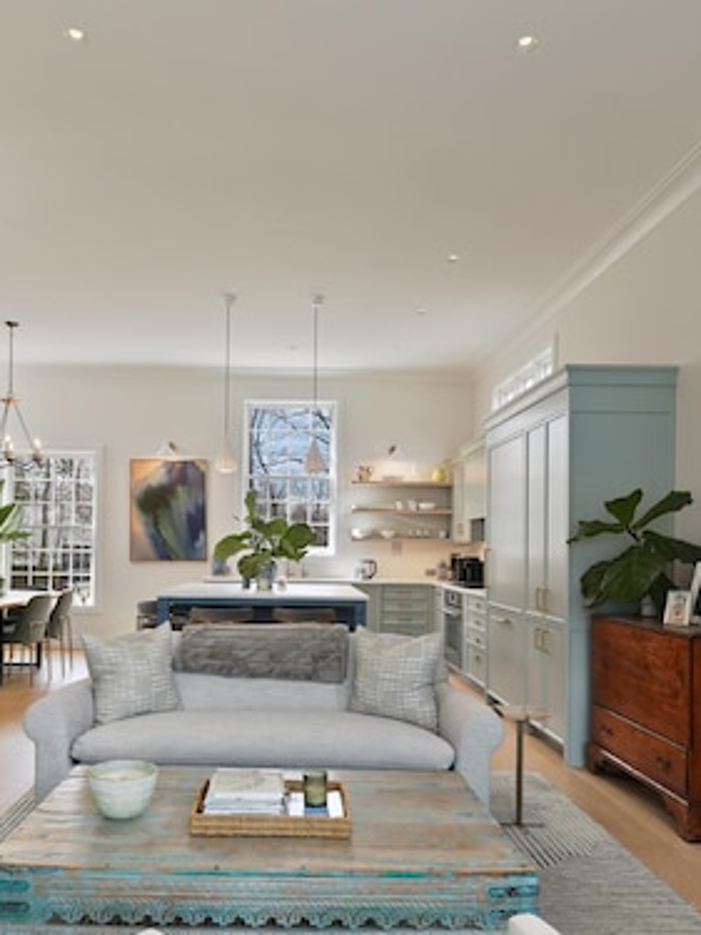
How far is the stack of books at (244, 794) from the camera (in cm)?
224.2
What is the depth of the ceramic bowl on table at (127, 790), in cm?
209.8
